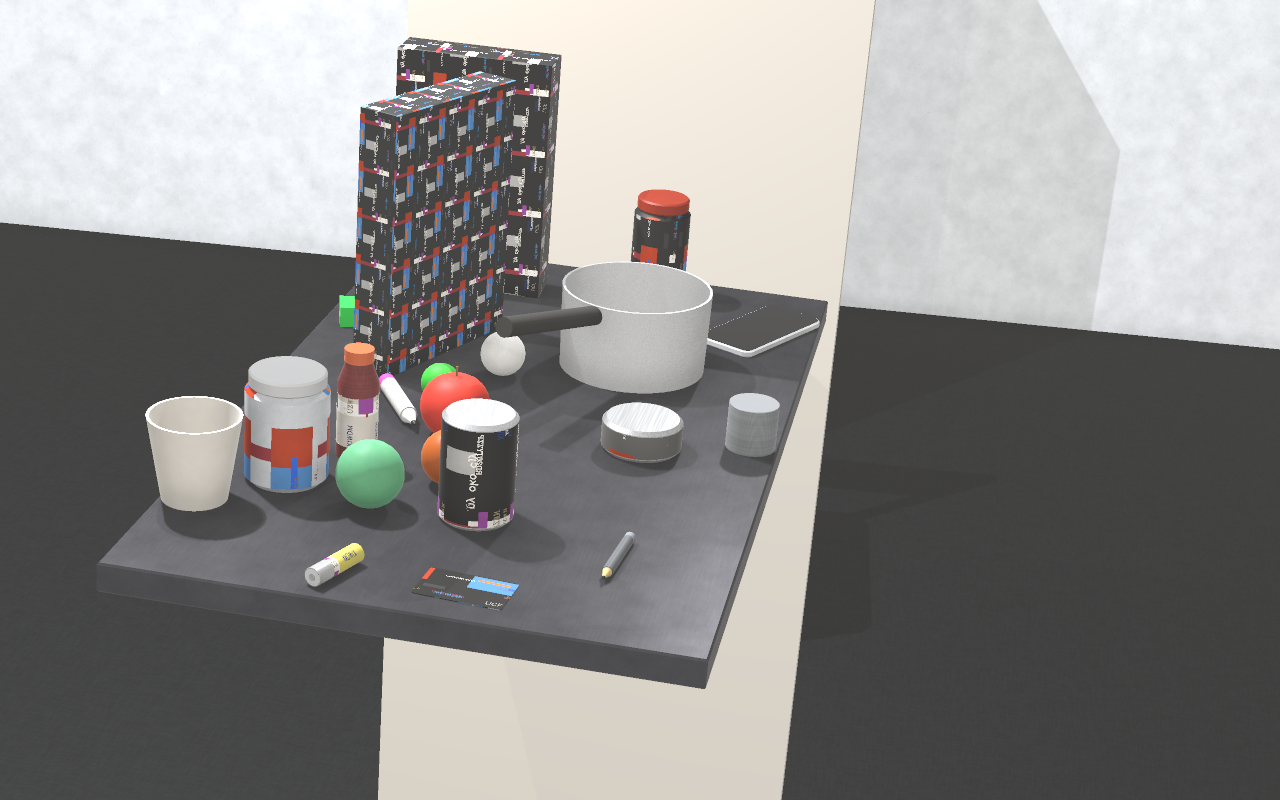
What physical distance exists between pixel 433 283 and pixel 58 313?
2809mm

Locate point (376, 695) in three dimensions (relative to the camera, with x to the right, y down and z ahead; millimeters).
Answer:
(-427, 479, 3711)

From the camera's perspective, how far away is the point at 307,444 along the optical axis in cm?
221.8

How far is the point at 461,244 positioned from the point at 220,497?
507mm

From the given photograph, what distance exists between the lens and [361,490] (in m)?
2.183

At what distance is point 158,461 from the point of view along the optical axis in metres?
2.169

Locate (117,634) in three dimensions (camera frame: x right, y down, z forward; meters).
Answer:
(-0.874, 0.392, 3.829)

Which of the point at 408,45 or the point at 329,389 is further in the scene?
the point at 408,45

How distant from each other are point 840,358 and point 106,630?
2.018m

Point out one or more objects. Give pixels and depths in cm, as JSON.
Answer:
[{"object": "card", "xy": [465, 588], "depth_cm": 207.9}, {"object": "ball", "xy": [502, 354], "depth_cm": 252.4}]

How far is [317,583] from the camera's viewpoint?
2.057 m

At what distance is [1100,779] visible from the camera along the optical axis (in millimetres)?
3644

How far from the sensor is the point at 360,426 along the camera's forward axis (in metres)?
2.300

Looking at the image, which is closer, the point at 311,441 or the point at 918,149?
the point at 311,441

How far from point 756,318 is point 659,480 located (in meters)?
0.483

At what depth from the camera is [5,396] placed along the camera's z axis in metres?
4.696

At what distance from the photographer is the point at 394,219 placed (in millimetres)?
2451

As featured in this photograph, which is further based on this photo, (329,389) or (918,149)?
(918,149)
